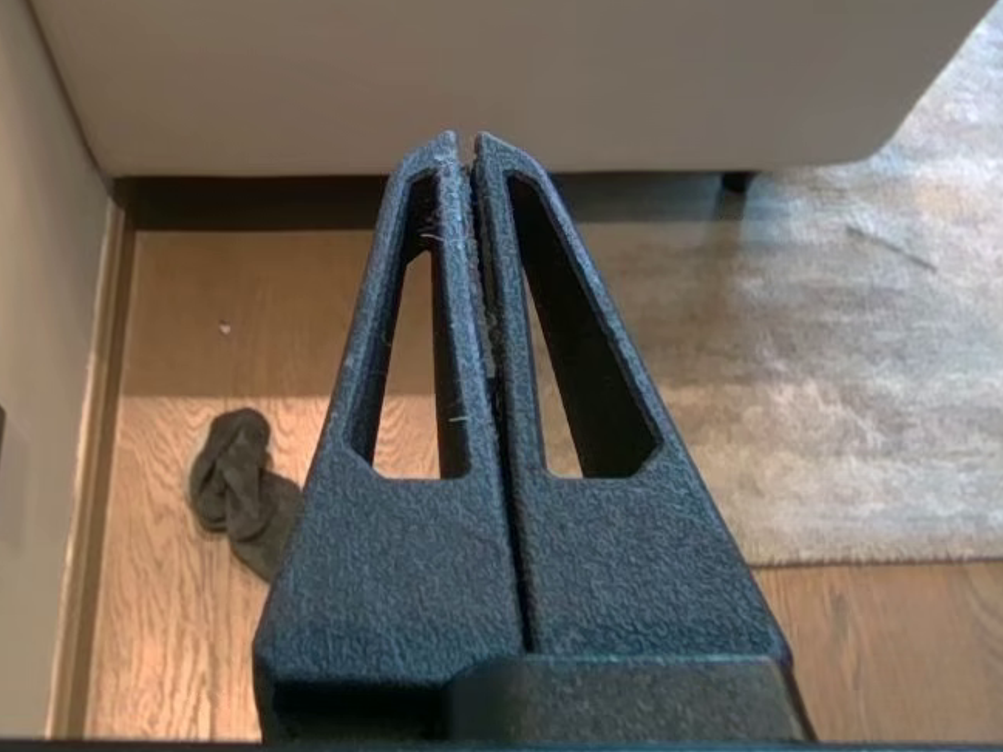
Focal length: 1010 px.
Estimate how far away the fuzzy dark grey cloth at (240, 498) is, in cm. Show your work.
True size ≈ 9.8 cm
Opposite edges: (198, 520), (284, 477)
Apparent size = √((284 - 198)² + (520 - 477)²) = 96 px
Distance from the camera = focal length · true size / apparent size = 1010 · 9.8 / 96 = 103.1 cm
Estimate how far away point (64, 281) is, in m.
0.95
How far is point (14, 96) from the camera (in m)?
0.80
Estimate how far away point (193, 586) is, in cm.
101.4
